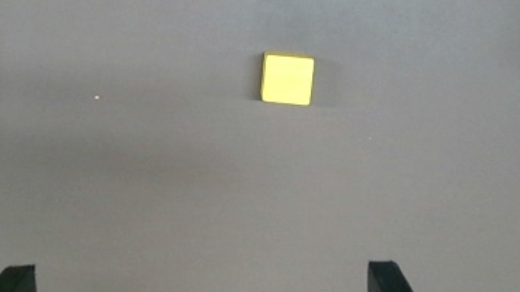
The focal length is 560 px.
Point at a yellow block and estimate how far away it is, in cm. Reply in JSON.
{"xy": [286, 73], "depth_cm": 58.5}
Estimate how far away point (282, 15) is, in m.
0.626
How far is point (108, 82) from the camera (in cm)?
63.3
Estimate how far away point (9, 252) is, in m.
0.655
